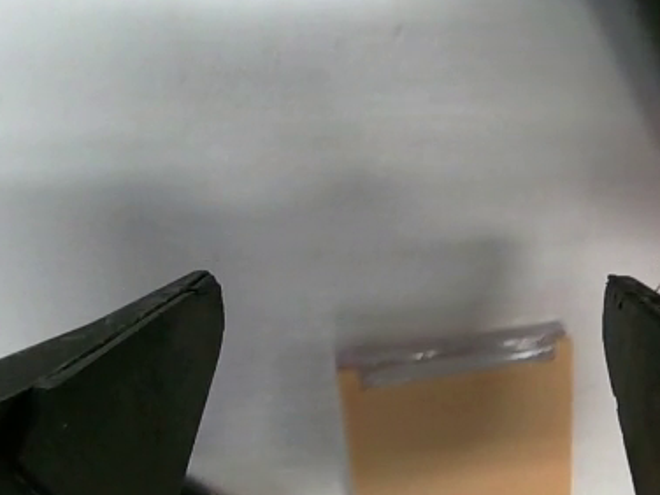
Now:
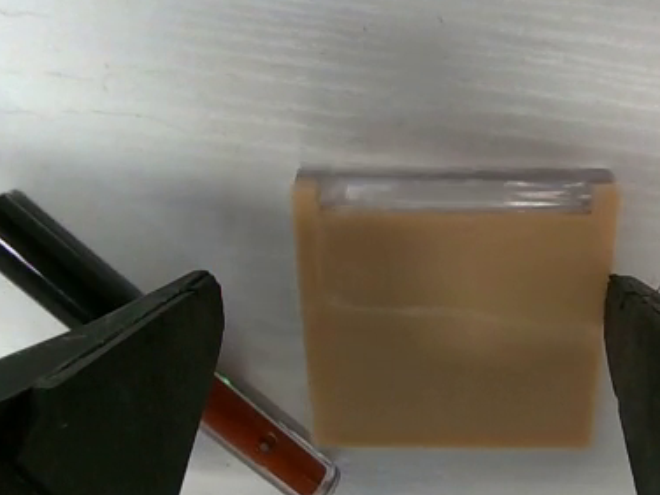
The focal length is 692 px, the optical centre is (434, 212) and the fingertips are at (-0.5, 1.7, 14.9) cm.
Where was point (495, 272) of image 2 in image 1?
[493, 413]
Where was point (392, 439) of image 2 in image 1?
out of view
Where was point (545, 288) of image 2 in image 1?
[530, 417]
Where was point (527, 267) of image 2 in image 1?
[516, 405]
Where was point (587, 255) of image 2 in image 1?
[555, 389]
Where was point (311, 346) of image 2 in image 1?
out of view
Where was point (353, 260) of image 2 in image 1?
[387, 424]
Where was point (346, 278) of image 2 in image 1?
[384, 437]
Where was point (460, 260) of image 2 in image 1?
[467, 409]
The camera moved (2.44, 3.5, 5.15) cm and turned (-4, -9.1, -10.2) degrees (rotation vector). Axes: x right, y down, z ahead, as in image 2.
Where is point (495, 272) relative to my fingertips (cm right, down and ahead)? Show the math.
In image 1: (493, 413)
Lens distortion: small
Corrected for the turn = (493, 413) rotated by (4, 9.1, 10.2) degrees = (571, 383)
Shift in y = 383 - 272 = 111 px
Pixels from centre = 383 - 212 = 171 px
Depth = (focal length * move down - pixels from centre * move ahead) / shift = (692 * 3.5 - 171 * 5.15) / 111 = (2422 - 880.65) / 111 = 1541.35 / 111 = 13.9 cm
Right of the camera = (x - centre x) * depth / focal length = (495 - 434) * 13.9 / 692 = 1.2 cm
Down from the camera = (y - centre y) * depth / focal length = (272 - 212) * 13.9 / 692 = 1.2 cm
From the fingertips = (right, down, depth) - fingertips = (1.2, 1.2, 13.9) - (-0.5, 1.7, 14.9) = (1.7, -0.5, -1.0) cm
Would closing now pinch that exact spot? maybe
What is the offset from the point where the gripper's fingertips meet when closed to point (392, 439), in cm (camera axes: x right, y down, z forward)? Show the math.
In image 1: out of view, so can't triangulate
Estimated depth ≈ 16.7 cm
Right of the camera = (x - centre x) * depth / focal length = (392 - 434) * 16.7 / 692 = -1.0 cm
Down from the camera = (y - centre y) * depth / focal length = (439 - 212) * 16.7 / 692 = 5.5 cm
From the fingertips = (right, down, depth) - fingertips = (-1.0, 5.5, 16.7) - (-0.5, 1.7, 14.9) = (-0.5, 3.8, 1.8) cm
Would closing now pinch that exact spot? no
